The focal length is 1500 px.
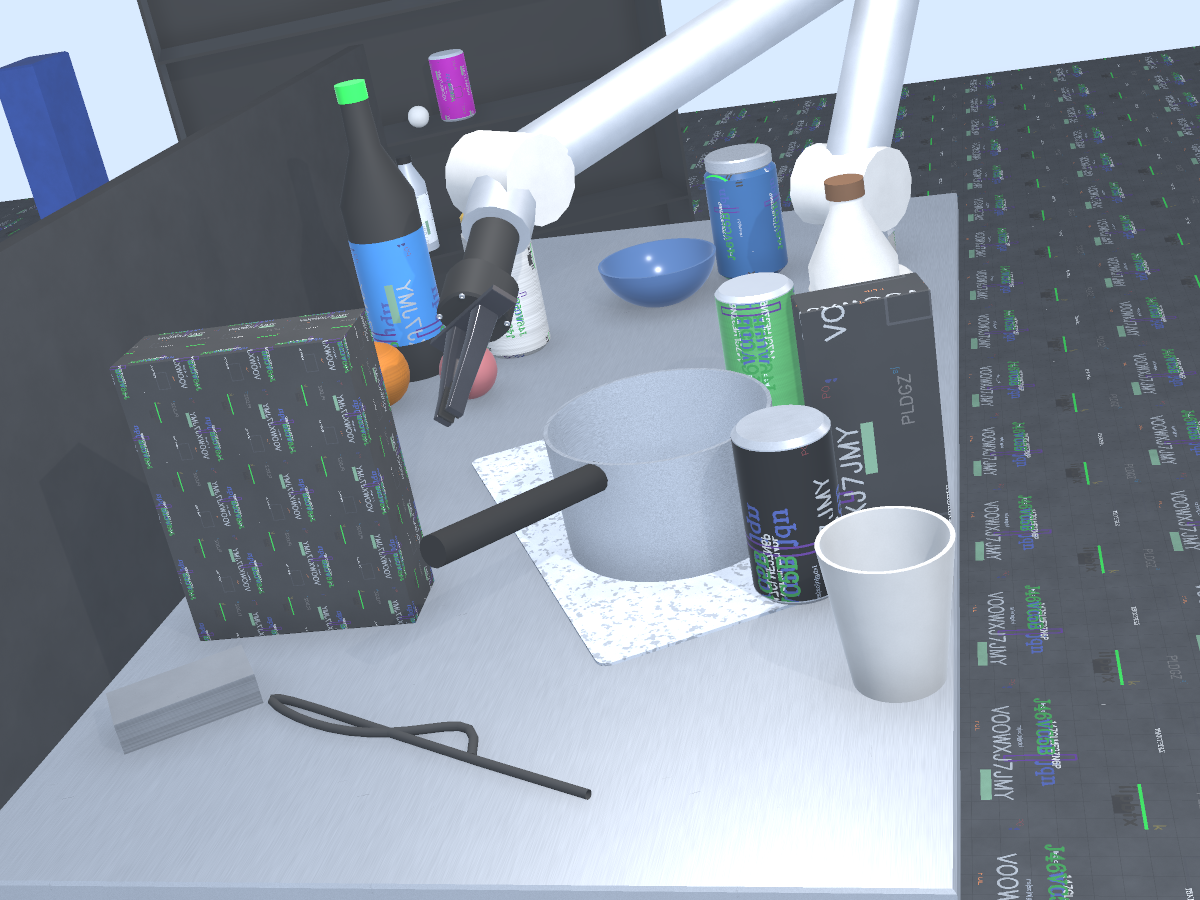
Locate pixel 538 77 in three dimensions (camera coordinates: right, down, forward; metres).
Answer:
(-0.120, -0.726, 2.924)

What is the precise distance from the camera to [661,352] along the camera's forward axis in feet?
4.897

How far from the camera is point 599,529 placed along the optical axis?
3.517 feet

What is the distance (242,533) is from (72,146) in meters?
2.126

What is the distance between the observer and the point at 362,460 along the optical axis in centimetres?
103.1

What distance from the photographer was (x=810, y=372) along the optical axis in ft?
3.346

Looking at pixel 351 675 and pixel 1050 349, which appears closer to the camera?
pixel 351 675

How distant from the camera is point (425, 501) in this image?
4.170 feet

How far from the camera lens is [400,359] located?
1468mm

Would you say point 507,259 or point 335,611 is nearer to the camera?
point 335,611

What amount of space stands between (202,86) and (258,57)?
117 mm

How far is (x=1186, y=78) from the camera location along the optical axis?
4.841 meters

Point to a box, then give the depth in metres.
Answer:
[876,390], 1.027 metres

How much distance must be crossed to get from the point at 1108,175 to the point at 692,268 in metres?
2.842

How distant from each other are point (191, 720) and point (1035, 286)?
2.759 meters

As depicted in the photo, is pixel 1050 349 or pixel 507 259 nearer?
pixel 507 259

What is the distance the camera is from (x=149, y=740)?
99.6 centimetres

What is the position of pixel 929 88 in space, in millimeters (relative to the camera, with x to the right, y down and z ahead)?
(1176, -1290, 5350)
